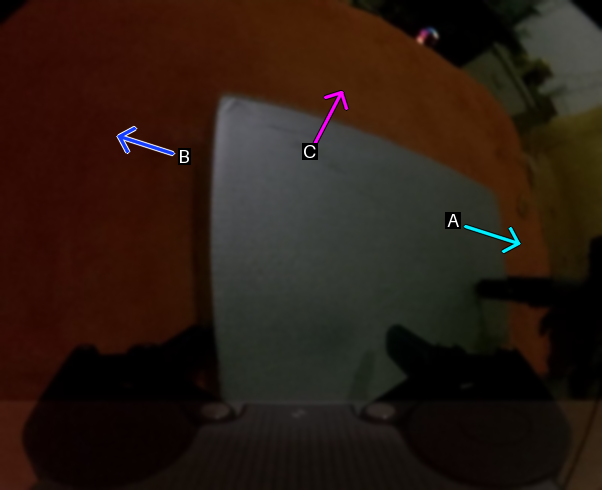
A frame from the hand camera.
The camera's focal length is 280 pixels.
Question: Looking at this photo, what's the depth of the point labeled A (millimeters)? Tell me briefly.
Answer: It's 417 mm away.

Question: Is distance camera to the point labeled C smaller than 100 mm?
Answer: nope

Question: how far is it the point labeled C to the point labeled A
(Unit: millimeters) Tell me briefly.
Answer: My estimate is 418 mm.

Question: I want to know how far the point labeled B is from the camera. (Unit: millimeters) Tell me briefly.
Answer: Approximately 150 mm.

